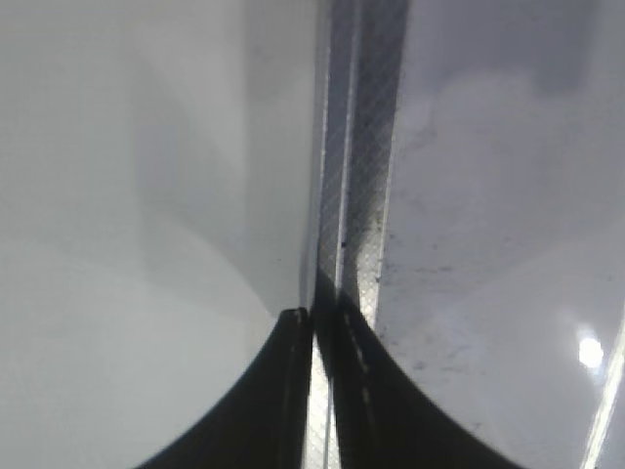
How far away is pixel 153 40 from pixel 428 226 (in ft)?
0.24

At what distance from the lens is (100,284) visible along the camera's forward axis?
11.9 centimetres

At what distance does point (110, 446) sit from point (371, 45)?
0.13 meters

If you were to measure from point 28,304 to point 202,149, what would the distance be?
0.195 ft

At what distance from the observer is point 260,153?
0.361 ft

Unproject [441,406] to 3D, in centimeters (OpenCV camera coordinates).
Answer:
(3.6, 5.3, 13.7)

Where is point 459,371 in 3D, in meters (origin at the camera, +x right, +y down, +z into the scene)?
(0.040, 0.042, 0.131)

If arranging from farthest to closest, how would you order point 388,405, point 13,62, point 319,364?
1. point 319,364
2. point 13,62
3. point 388,405

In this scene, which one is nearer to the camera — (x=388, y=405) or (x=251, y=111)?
(x=388, y=405)

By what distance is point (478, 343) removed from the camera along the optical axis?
12.8 centimetres

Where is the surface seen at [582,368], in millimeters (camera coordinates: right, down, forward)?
(75, 42, 135)

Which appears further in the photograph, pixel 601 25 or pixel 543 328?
pixel 543 328

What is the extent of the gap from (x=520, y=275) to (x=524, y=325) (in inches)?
0.63

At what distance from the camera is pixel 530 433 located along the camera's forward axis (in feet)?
0.47

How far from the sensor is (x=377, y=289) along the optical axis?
4.70 inches

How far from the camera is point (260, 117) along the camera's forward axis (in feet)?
0.35

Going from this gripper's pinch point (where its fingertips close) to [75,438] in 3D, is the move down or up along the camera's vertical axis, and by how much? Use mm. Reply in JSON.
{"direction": "down", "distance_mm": 27}

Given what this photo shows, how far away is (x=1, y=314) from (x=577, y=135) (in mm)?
144

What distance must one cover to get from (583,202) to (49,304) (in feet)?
0.43

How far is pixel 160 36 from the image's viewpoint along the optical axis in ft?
0.33

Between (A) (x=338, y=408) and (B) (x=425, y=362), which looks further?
(B) (x=425, y=362)

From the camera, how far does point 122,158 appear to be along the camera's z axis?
10.8 cm

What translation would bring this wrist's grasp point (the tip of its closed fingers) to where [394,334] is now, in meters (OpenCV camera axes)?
(0.018, -0.005, 0.005)

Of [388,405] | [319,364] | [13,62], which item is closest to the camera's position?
[388,405]

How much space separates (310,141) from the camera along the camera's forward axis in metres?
0.11

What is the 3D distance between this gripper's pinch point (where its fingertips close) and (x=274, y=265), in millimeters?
27

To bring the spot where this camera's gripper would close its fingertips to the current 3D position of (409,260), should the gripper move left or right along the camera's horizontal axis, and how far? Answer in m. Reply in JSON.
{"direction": "right", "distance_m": 0.021}
